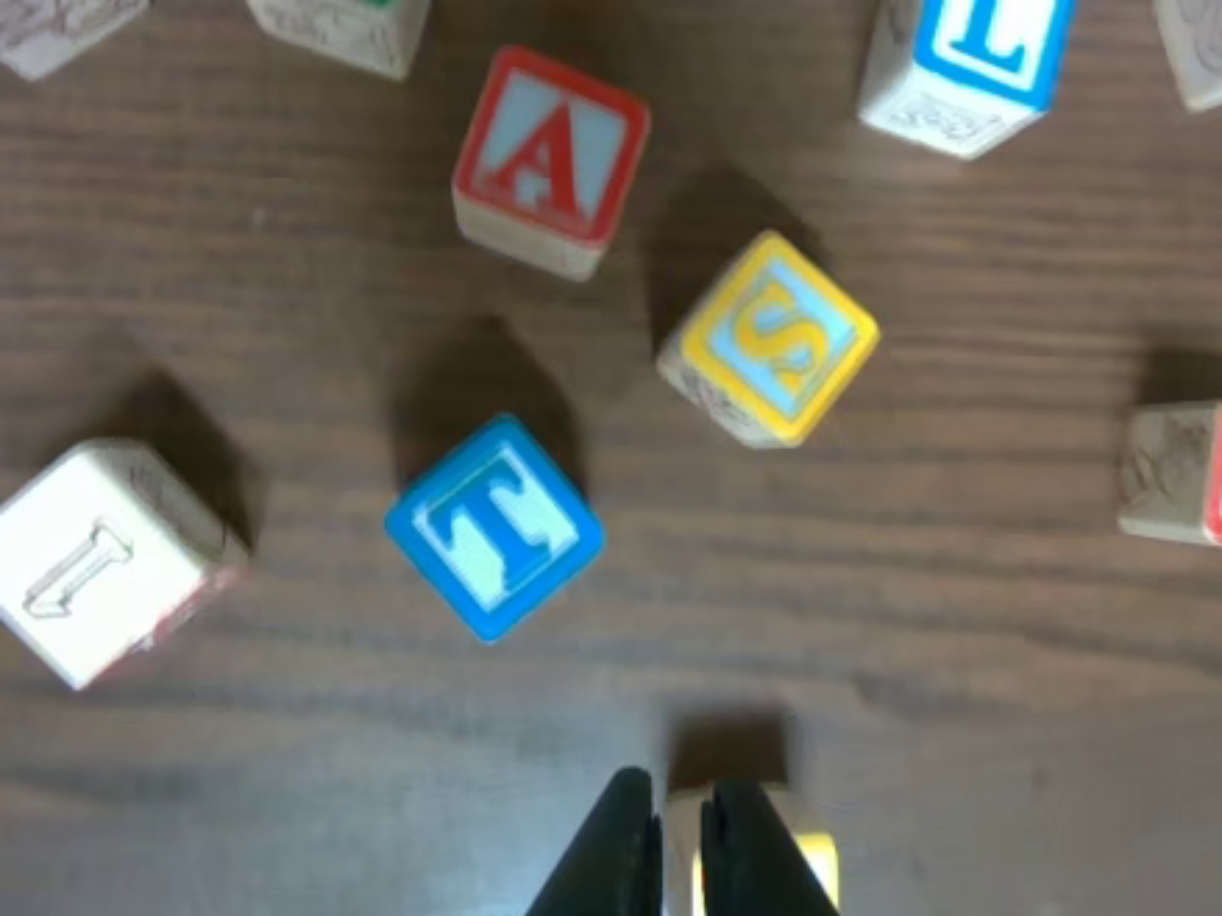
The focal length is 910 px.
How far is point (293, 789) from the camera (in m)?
0.189
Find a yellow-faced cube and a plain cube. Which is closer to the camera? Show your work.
Yellow-faced cube: pixel (764, 357), depth ≈ 17.3 cm
Plain cube: pixel (101, 555), depth ≈ 15.2 cm
Depths: 15.2 < 17.3
Answer: plain cube
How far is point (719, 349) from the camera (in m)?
0.171
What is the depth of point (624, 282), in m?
0.197
